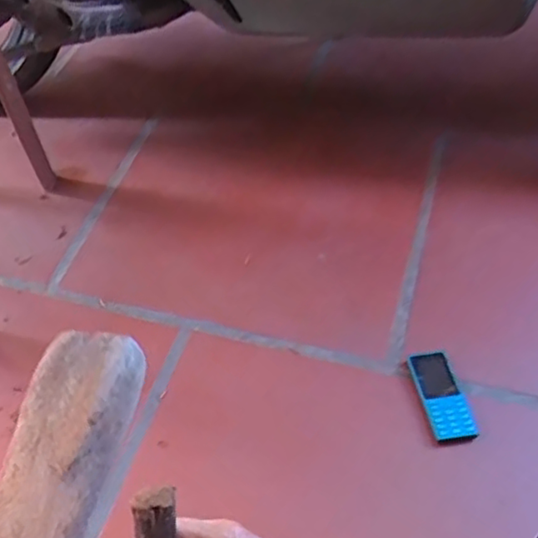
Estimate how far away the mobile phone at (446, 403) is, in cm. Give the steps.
Edge pixels: (426, 353), (459, 441)
Actual size parallel to the image plane ≈ 11.9 cm
Size in pixels = √((459 - 426)² + (441 - 353)²) = 94 px
Focal length ≈ 650 px
Depth = focal length × actual size / size in pixels = 650 × 11.9 / 94 = 82.3 cm
